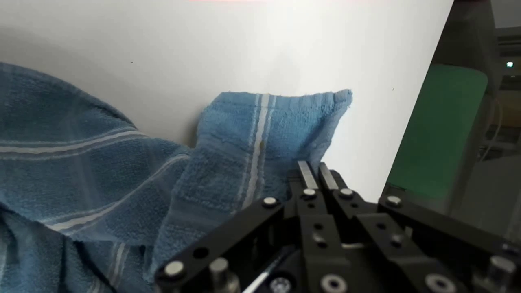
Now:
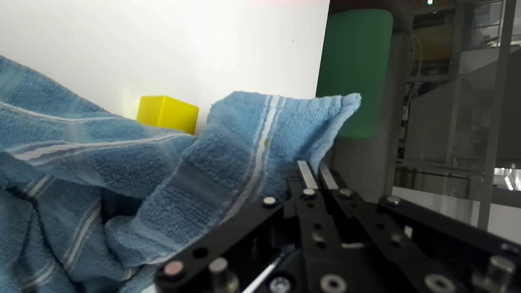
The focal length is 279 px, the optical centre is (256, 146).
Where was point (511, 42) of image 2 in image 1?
out of view
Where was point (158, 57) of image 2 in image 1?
[285, 87]
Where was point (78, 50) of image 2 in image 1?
[232, 71]
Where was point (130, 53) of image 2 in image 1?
[267, 79]
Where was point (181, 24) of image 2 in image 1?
[310, 60]
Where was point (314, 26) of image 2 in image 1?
[415, 78]
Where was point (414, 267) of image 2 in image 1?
on the gripper
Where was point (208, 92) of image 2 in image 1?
hidden
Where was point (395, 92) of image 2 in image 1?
[467, 154]
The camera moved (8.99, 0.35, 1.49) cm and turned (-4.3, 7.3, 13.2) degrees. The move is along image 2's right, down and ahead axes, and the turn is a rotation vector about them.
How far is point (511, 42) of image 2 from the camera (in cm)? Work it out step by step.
Match in image 1: out of view, so can't triangulate
Estimated depth ≈ 162.5 cm
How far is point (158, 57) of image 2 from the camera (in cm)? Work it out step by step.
Match in image 1: (285, 87)
Lens distortion: small
Corrected for the turn = (285, 87) rotated by (4.3, -7.3, -13.2) degrees = (233, 64)
Parallax in x = 233 − 158 = 75 px
Pixels from centre = 233 − 256 = -23 px
Depth = (focal length × move right − pixels from centre × move ahead) / parallax = (279 × 8.99 − (-23) × 1.49) / 75 = (2508.21 − (-34.27)) / 75 = 2542.48 / 75 = 33.9 cm
